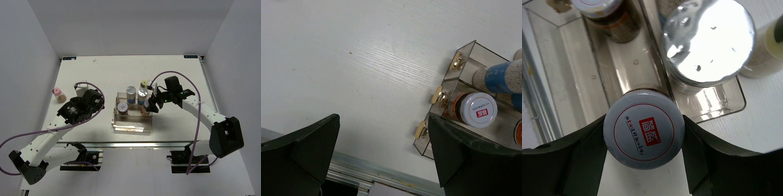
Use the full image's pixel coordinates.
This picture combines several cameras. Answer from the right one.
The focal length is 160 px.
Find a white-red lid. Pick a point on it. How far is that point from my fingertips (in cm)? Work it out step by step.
Where the fingertips would meet: at (645, 118), depth ~ 14.9 cm
White-red lid: at (644, 135), depth ~ 11.2 cm
Ahead = object depth - fingertip depth = 11.2 - 14.9 = -3.7 cm
Right of the fingertips ~ 0.1 cm
Down from the fingertips ~ 0.8 cm
Distance = sqrt(ahead**2 + right**2 + down**2) = sqrt((-3.7)**2 + 0.1**2 + 0.8**2) = 3.8 cm
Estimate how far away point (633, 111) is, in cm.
10.9
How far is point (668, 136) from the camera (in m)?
0.112
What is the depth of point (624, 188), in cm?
26.5
